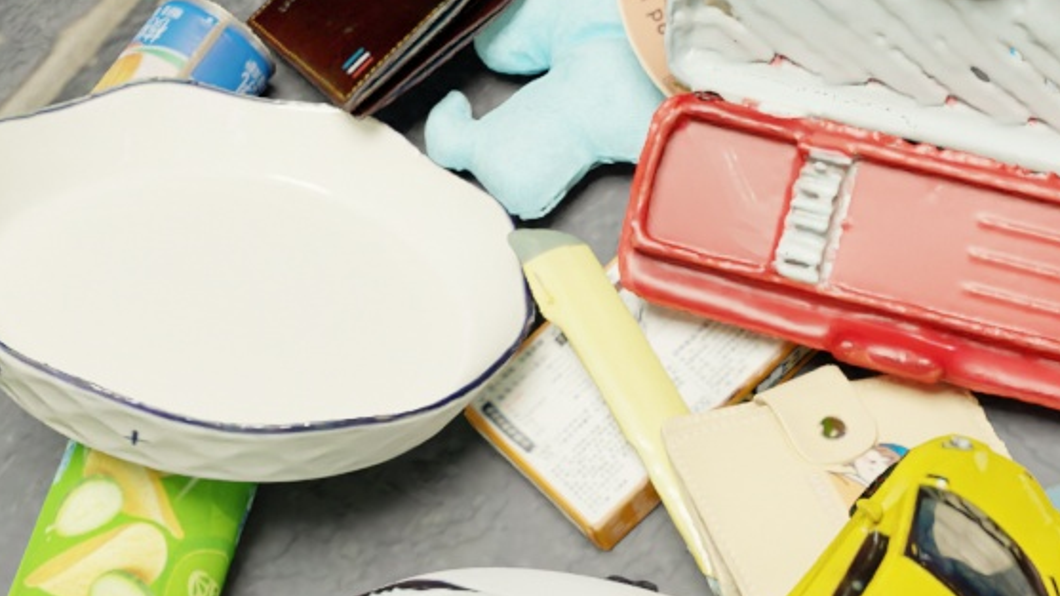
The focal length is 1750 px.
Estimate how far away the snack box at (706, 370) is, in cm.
64.3
